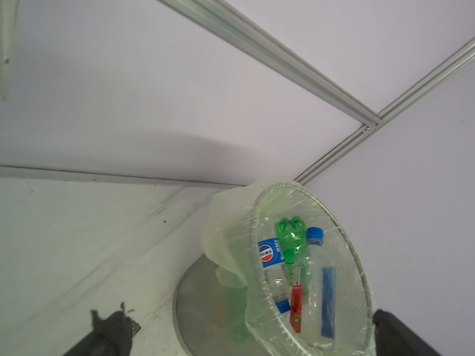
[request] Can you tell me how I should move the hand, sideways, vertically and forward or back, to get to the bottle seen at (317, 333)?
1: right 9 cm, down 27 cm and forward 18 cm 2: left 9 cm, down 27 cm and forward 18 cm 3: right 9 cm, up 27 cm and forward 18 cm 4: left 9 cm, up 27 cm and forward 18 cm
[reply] 1
